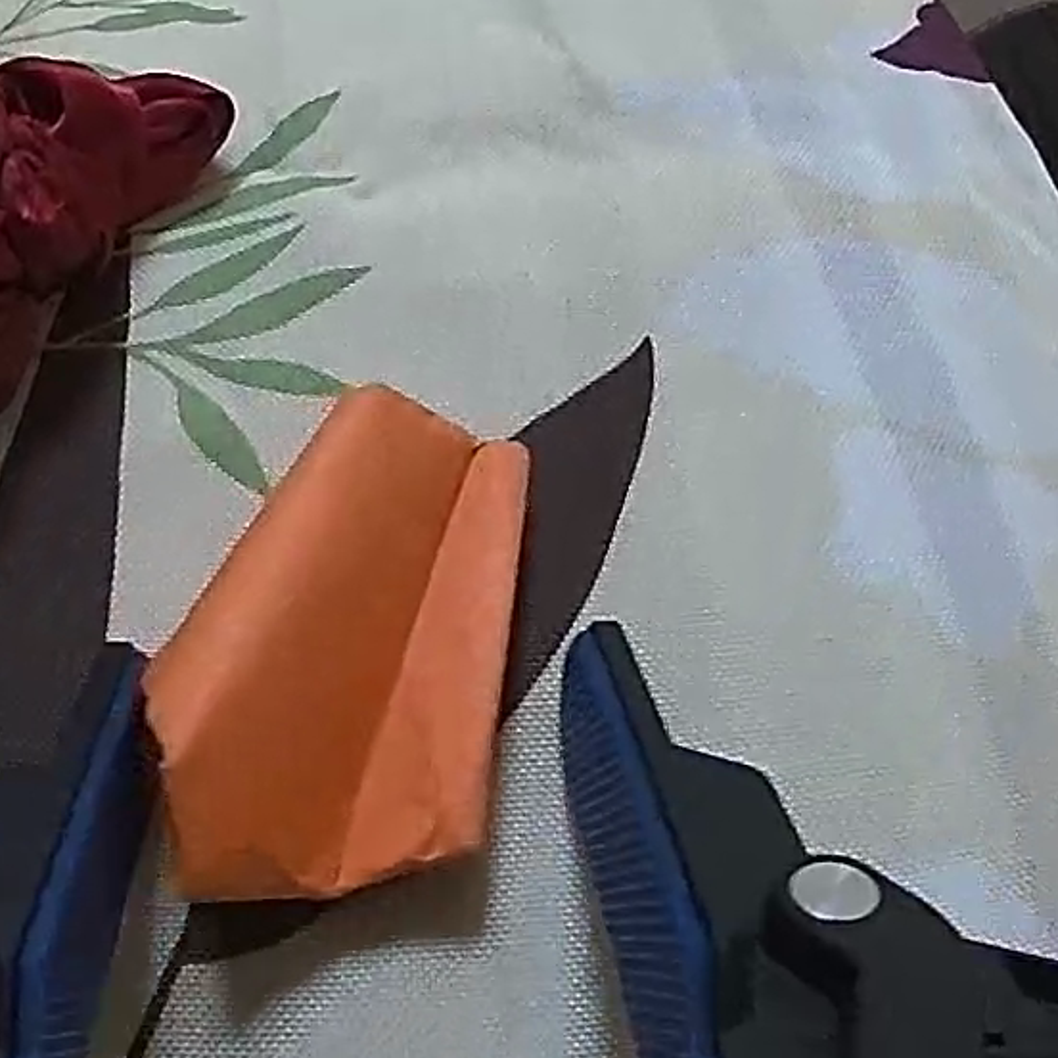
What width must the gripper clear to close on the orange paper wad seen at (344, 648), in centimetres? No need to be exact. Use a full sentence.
To grasp the orange paper wad seen at (344, 648), the gripper must open about 3 cm.
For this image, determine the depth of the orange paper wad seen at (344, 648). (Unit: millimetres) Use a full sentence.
In this image, the depth of the orange paper wad seen at (344, 648) is roughly 115 mm.
